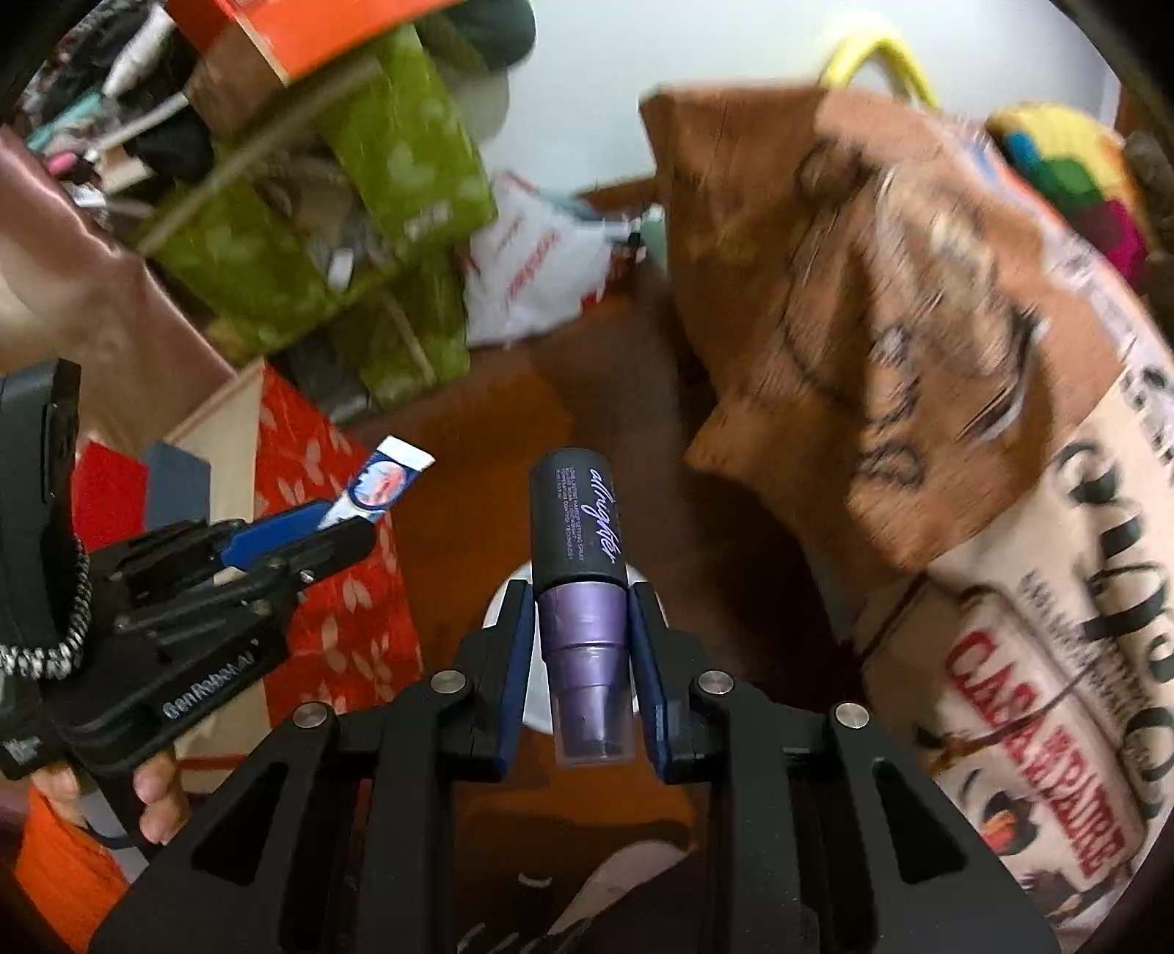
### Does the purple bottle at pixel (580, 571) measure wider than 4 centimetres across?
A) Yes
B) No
B)

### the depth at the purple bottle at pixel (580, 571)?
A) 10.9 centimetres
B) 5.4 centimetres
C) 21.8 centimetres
A)

